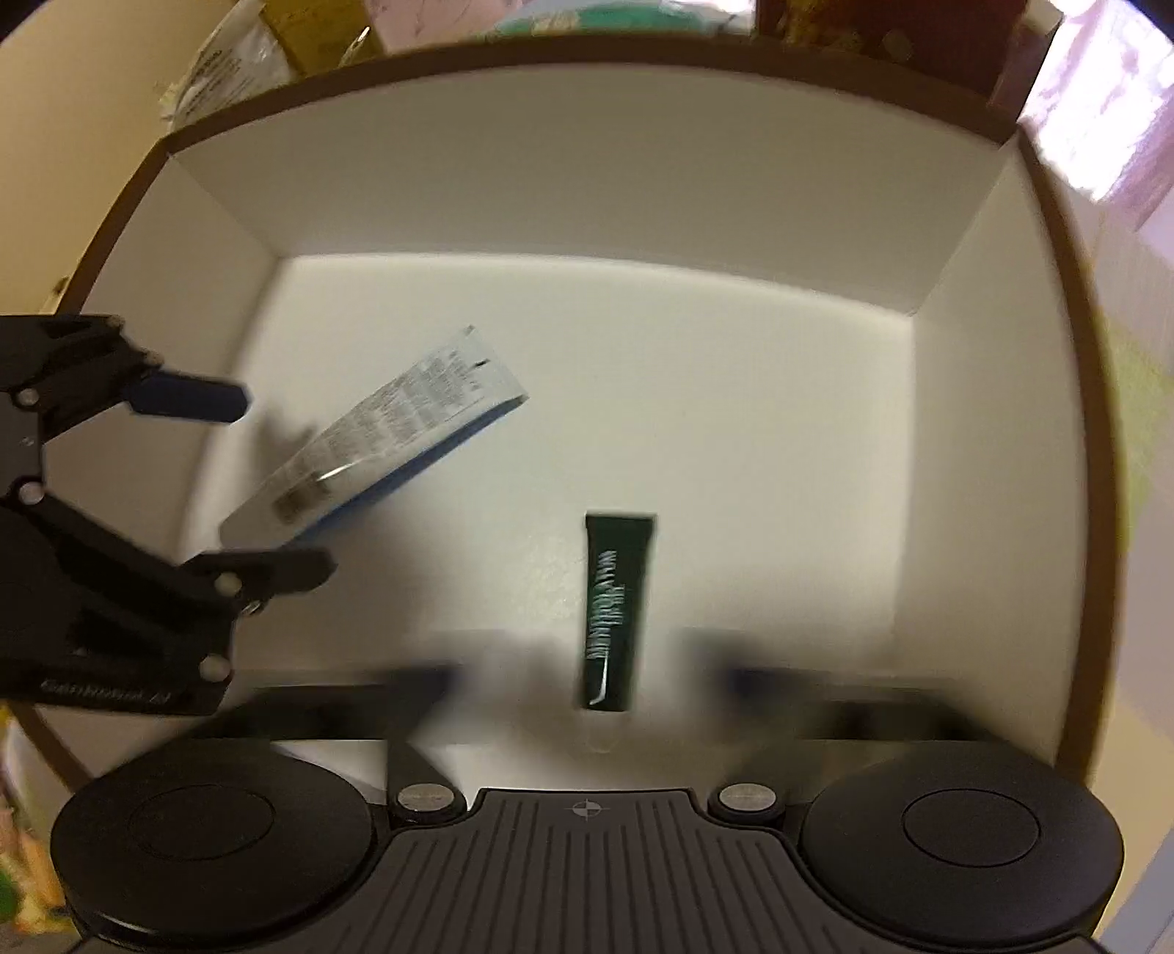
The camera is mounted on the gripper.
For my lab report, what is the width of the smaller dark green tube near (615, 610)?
1.9 cm.
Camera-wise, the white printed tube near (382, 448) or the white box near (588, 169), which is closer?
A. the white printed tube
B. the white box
B. the white box
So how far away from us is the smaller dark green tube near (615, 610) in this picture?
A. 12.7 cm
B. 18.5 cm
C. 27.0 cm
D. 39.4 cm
B. 18.5 cm
